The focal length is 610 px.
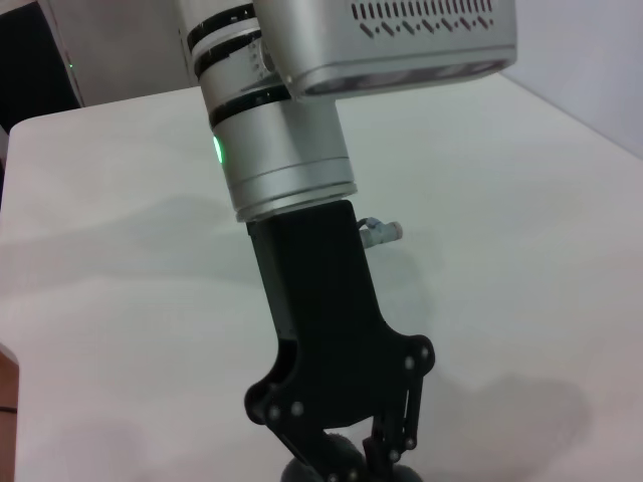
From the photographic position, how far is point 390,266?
0.49 metres

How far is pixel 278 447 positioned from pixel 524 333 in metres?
0.19

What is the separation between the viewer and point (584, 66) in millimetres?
624

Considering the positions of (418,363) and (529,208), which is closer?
(418,363)

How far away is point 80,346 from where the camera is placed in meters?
0.44

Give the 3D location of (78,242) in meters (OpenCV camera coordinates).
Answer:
(-0.218, 0.000, 0.535)

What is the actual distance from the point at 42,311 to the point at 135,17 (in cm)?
136.7

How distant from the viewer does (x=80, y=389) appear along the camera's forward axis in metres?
0.41

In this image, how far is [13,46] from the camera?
119.2 cm

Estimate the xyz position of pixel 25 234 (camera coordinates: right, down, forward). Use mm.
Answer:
(-269, -7, 547)

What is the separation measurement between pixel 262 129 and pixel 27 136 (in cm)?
57.0

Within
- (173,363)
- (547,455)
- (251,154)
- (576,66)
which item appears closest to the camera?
(251,154)

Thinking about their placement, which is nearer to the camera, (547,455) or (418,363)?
(418,363)

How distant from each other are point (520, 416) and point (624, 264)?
0.581 ft

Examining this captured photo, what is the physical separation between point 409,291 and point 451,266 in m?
0.05

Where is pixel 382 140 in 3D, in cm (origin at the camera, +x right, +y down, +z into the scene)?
(5.8, -11.0, 65.3)

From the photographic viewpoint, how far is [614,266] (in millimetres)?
477

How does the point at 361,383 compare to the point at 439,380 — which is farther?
the point at 439,380

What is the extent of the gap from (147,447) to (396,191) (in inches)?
12.58

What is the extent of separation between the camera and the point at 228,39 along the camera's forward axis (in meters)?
0.23

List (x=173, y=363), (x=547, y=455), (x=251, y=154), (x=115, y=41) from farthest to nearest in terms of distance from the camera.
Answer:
1. (x=115, y=41)
2. (x=173, y=363)
3. (x=547, y=455)
4. (x=251, y=154)

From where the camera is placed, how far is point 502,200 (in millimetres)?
555

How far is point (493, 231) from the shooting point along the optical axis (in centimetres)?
52.0
